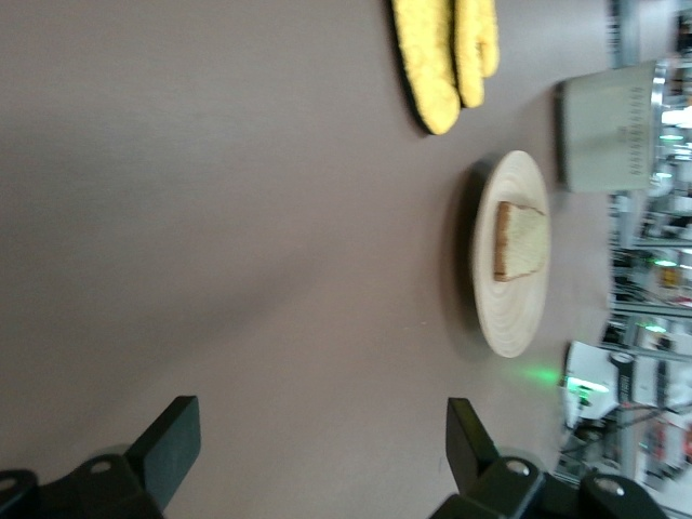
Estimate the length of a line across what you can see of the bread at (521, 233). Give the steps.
True size ≈ 10.2 cm
Edges: (520, 276), (523, 207)
Size in the image = √((523 - 520)² + (276 - 207)²) = 69 px
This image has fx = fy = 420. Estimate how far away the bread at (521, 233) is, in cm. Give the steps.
Depth = focal length · true size / size in the image = 420 · 10.2 / 69 = 62.1 cm
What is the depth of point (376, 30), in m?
0.40
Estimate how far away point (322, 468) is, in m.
0.36
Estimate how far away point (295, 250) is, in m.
0.33
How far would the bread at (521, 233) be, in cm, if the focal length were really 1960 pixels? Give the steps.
Depth = focal length · true size / size in the image = 1960 · 10.2 / 69 = 289.7 cm
